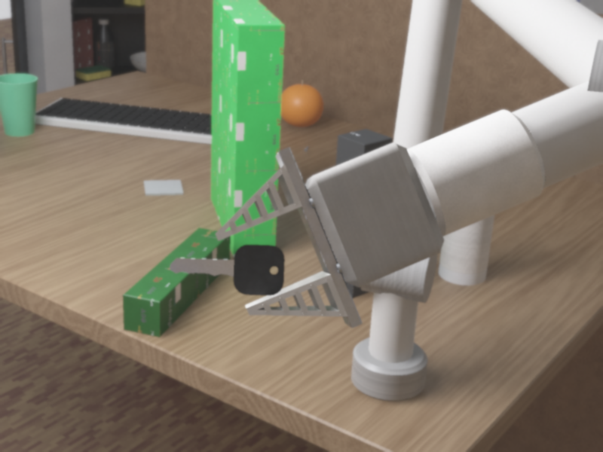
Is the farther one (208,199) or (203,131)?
(203,131)

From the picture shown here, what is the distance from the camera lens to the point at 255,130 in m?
1.094

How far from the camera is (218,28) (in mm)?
1185

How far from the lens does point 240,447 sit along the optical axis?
2049mm

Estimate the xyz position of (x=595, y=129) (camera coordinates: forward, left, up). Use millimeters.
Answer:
(452, -143, 47)

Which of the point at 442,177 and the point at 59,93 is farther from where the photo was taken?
the point at 59,93

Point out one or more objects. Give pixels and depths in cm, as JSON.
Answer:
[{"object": "keyboard", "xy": [127, 120], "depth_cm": 160.5}, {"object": "tile", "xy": [163, 187], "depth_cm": 135.2}]

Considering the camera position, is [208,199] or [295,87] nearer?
[208,199]

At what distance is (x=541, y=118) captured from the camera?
1.490 ft

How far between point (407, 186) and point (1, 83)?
120.4 centimetres

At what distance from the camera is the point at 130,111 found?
165.7cm

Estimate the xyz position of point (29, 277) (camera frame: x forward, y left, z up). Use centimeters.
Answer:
(107.4, 31.3, -6.0)

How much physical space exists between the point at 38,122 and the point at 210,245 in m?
0.665

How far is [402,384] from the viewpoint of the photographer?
865 mm

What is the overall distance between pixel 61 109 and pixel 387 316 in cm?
97.8

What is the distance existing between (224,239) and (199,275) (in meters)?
0.076

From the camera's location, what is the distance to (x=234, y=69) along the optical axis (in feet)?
3.542

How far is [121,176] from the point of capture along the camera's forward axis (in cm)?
139.5
